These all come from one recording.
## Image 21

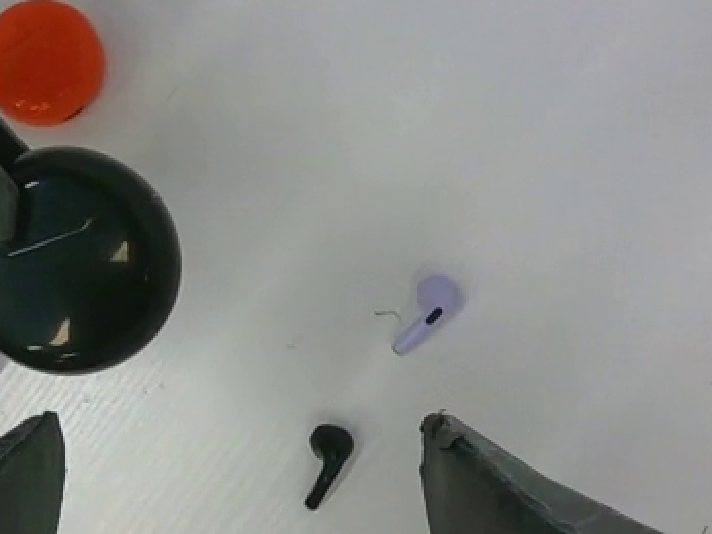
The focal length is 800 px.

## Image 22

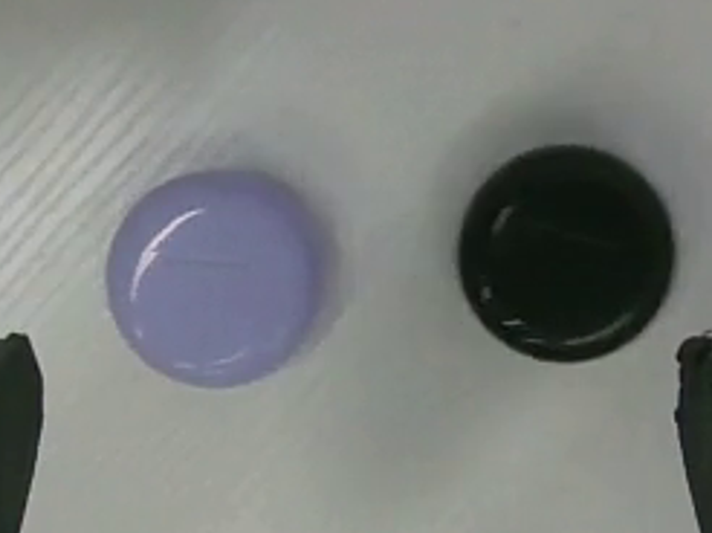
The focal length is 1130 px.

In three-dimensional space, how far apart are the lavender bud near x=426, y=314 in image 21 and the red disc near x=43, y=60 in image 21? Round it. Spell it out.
seventeen centimetres
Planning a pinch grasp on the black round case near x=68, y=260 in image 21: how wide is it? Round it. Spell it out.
four centimetres
